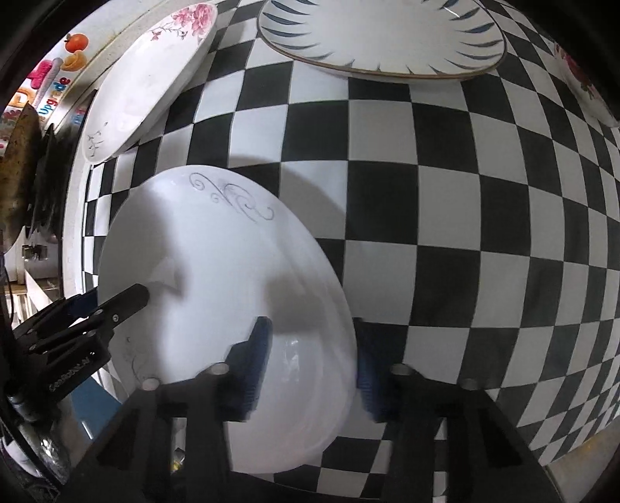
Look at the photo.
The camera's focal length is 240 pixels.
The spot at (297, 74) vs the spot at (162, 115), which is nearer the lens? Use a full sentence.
Depth-wise, of the spot at (297, 74) and the spot at (162, 115), the nearer is the spot at (297, 74).
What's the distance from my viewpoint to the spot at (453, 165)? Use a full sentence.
From the look of it, the spot at (453, 165) is 116 millimetres from the camera.
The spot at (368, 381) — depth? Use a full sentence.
In camera coordinates, the spot at (368, 381) has a depth of 78 millimetres.
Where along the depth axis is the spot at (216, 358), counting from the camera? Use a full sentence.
The distance from the camera to the spot at (216, 358) comes out to 152 millimetres.
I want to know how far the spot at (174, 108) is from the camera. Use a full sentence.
The spot at (174, 108) appears at a camera distance of 162 millimetres.
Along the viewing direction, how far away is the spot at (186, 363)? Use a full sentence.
Looking through the camera, the spot at (186, 363) is about 160 millimetres away.
